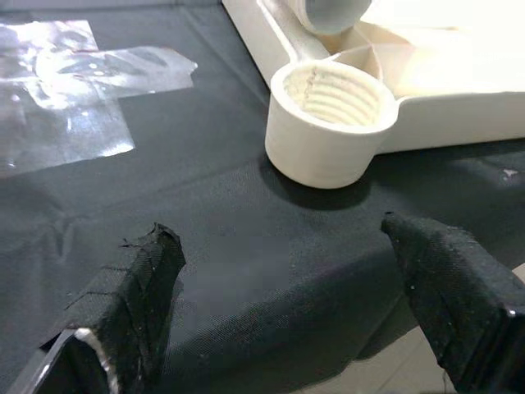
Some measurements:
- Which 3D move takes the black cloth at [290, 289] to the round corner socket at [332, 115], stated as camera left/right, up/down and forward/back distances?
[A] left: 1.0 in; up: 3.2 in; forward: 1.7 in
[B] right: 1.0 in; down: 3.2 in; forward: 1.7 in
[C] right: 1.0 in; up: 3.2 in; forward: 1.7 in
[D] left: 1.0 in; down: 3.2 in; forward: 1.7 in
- [C] right: 1.0 in; up: 3.2 in; forward: 1.7 in
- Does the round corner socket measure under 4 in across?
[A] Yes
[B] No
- [A] Yes
